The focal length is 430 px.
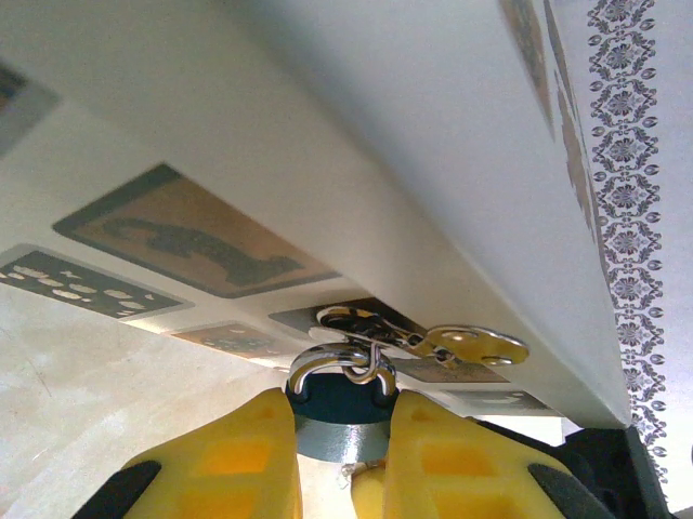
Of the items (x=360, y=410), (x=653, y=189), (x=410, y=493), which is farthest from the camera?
(x=653, y=189)

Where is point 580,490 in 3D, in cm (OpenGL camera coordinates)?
(3.3, -3.1, -5.8)

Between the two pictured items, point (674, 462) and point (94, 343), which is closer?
point (94, 343)

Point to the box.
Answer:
(433, 162)

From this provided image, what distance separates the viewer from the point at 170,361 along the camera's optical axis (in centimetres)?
13.3

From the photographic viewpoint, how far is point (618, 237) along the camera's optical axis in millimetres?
550

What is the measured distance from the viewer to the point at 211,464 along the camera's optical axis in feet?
0.23

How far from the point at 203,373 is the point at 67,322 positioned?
45mm

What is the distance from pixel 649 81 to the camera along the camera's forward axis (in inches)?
20.56

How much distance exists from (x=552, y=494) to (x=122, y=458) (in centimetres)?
11.4

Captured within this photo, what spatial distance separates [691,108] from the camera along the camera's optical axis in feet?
1.64

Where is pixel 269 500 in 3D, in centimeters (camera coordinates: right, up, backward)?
(-0.9, -3.1, -5.6)

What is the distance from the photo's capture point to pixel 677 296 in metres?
0.52

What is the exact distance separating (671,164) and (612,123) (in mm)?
87

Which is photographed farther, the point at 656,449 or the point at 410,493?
the point at 656,449

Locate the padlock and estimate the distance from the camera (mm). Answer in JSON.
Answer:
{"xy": [338, 397], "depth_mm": 89}

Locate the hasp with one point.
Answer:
(433, 343)

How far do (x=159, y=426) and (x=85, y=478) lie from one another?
23mm

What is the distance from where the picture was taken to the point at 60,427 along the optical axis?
10.9cm

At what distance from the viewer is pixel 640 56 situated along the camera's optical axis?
52.6 cm
